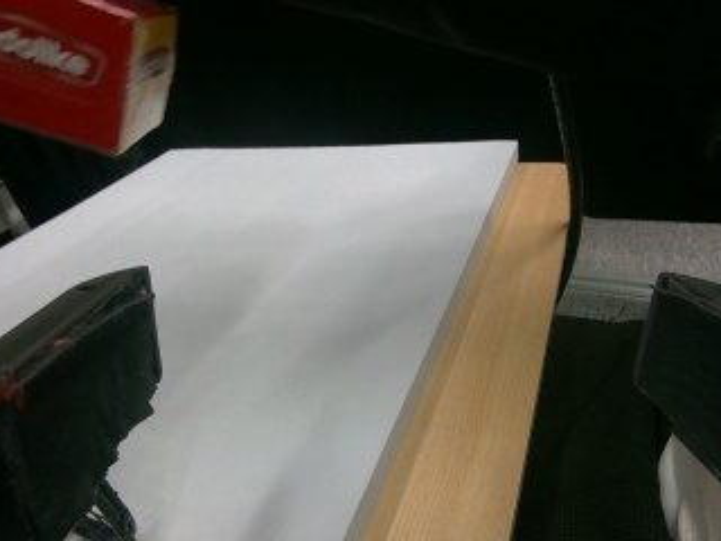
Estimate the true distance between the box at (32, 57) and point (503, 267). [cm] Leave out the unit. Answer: 31.2
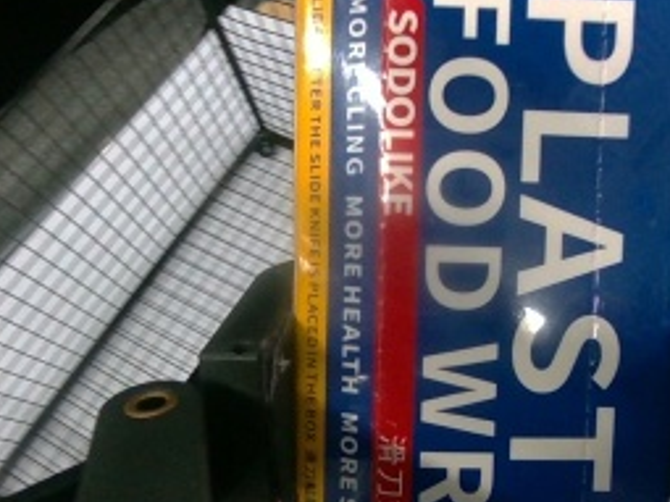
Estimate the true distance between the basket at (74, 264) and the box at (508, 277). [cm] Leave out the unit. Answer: 41.8
